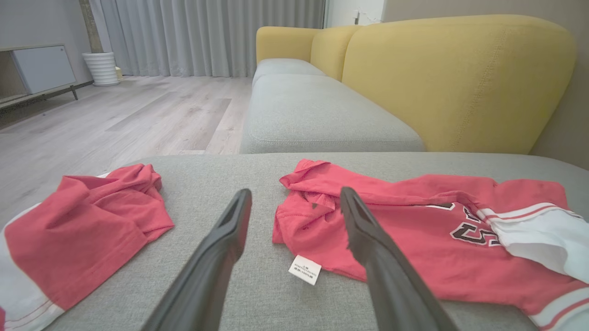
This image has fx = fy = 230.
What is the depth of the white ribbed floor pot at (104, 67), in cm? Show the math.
Actual span ≈ 28.6 cm
Endpoints: (90, 70), (115, 65)
Span in the image = √((115 - 90)² + (70 - 65)²) = 25 px
Depth = focal length · actual span / span in the image = 230 · 28.6 / 25 = 263.1 cm
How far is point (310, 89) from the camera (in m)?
1.05
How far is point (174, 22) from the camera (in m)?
3.08
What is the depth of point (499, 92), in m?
0.56
